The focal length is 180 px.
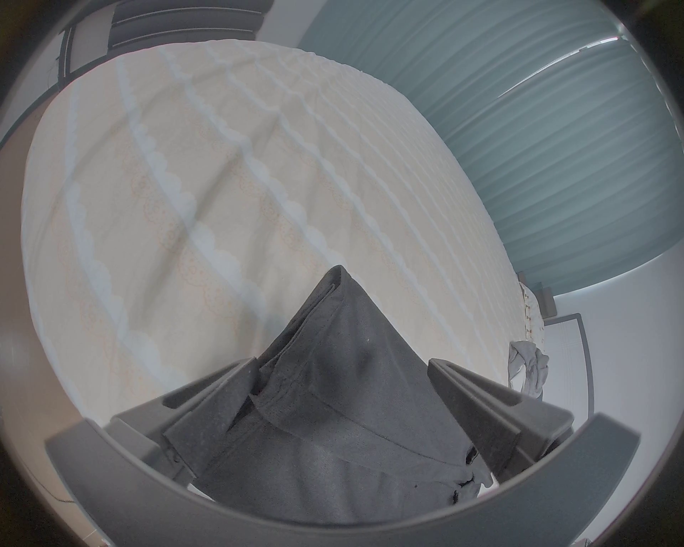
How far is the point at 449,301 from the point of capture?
0.271 metres

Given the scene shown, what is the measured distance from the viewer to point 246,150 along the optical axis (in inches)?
5.64

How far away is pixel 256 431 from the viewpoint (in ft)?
0.266

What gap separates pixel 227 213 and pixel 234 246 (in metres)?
0.028

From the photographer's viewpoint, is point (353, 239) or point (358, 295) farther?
point (353, 239)

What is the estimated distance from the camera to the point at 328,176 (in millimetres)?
195

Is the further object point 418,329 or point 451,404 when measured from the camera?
point 418,329

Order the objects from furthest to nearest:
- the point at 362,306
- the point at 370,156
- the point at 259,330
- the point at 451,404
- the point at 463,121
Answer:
the point at 463,121, the point at 370,156, the point at 362,306, the point at 259,330, the point at 451,404

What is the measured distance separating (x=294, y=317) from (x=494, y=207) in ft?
5.455

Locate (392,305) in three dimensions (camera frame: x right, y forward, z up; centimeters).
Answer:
(5.5, 19.4, -3.4)

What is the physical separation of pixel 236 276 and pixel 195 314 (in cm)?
3.7

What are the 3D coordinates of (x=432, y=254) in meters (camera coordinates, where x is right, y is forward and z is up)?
(0.147, 0.278, 0.031)

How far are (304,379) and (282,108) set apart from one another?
298 mm

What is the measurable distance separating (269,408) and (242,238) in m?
0.115

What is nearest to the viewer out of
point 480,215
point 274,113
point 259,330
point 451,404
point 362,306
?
point 451,404

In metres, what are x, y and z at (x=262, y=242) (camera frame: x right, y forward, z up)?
(-0.060, 0.135, 0.024)

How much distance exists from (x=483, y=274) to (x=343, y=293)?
498 mm

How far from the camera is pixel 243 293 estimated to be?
117 mm

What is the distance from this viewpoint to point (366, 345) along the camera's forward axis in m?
0.137

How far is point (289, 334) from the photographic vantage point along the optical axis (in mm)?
120

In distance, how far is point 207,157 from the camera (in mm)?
119

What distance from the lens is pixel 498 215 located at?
1.133 m

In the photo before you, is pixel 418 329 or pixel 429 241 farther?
pixel 429 241
